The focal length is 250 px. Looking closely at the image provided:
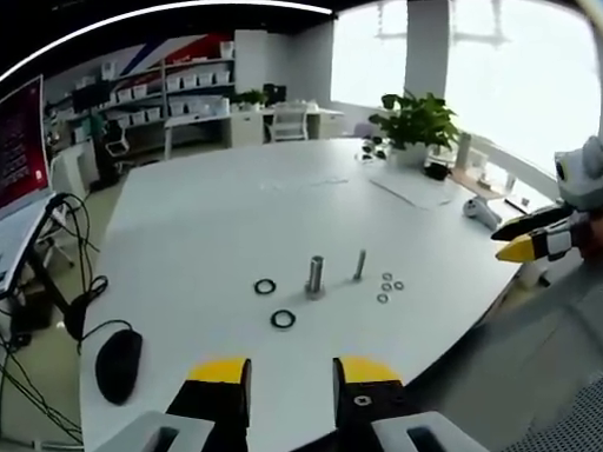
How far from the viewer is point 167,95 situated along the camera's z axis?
4.436 m

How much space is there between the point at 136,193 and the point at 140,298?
1.719ft

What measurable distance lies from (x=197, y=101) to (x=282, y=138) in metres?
2.908

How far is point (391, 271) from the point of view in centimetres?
43.9

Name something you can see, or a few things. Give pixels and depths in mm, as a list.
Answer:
- potted plant (413,120): 954 mm
- thicker metal post (315,274): 361 mm

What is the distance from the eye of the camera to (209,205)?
63.2 centimetres

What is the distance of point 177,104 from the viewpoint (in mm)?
4593

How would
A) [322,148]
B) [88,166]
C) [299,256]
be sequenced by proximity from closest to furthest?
[299,256], [322,148], [88,166]

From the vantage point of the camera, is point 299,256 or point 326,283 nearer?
point 326,283

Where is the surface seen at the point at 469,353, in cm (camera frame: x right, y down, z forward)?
(26.2, 18.6, 28.2)

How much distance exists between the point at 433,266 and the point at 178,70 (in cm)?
615.8

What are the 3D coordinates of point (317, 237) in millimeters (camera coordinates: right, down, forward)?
(33, 23, 522)

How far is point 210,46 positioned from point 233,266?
6.278 meters

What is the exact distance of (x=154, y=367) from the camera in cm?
24.6

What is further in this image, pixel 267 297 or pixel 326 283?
pixel 326 283

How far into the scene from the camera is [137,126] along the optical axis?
13.739 feet

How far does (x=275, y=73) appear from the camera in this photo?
5.331 metres

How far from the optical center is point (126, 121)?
409.8cm
